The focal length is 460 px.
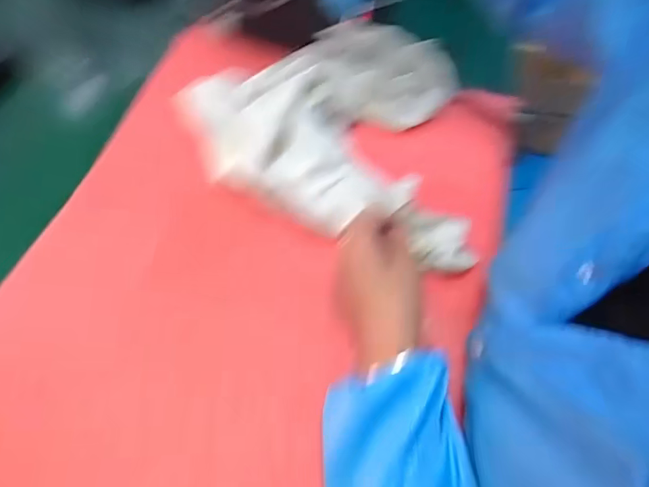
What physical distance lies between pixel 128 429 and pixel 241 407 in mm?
95

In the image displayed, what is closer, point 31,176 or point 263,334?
point 263,334

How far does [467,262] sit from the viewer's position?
0.428 m

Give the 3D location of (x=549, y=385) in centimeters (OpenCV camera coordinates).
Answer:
(11.8, 7.4, 23.9)

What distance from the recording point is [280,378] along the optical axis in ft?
1.409

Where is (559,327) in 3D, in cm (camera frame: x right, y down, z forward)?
(13.0, 4.6, 25.2)

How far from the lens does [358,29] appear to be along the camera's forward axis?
574mm

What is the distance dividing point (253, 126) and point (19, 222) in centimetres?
36.0

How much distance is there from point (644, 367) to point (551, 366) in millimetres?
53

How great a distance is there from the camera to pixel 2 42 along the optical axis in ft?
2.447

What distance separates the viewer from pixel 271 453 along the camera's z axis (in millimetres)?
395

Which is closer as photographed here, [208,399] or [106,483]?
[106,483]

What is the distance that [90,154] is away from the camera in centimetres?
62.4

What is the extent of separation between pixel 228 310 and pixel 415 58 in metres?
0.398

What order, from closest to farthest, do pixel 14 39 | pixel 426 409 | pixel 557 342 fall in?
pixel 557 342, pixel 426 409, pixel 14 39

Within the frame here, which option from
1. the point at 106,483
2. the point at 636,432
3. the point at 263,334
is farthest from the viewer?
the point at 263,334

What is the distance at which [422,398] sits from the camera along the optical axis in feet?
1.004

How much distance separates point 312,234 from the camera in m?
0.442

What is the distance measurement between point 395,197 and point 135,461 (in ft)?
1.065

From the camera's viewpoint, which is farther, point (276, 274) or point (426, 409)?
point (276, 274)

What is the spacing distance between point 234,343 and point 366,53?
1.265 feet

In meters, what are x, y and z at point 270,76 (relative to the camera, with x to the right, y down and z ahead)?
(-0.062, -0.190, 0.522)

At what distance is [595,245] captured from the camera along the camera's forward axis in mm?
240
